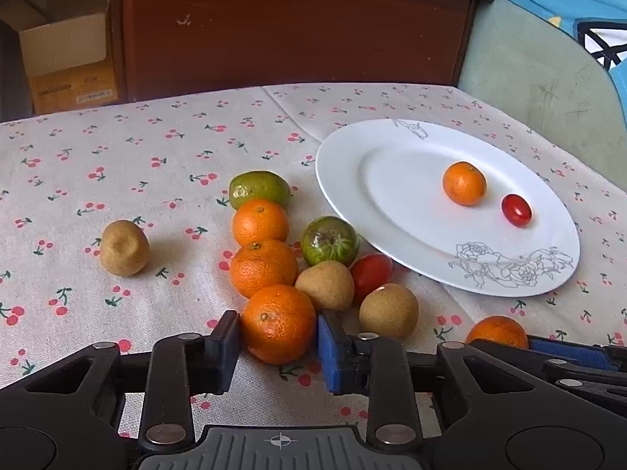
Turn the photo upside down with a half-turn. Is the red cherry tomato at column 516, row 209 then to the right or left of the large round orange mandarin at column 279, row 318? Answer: Left
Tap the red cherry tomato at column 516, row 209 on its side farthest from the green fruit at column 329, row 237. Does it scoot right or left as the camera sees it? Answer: Left
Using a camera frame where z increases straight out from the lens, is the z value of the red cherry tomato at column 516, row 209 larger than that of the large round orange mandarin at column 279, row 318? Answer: Yes
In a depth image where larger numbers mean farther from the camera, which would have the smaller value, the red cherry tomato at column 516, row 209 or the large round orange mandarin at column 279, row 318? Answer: The large round orange mandarin
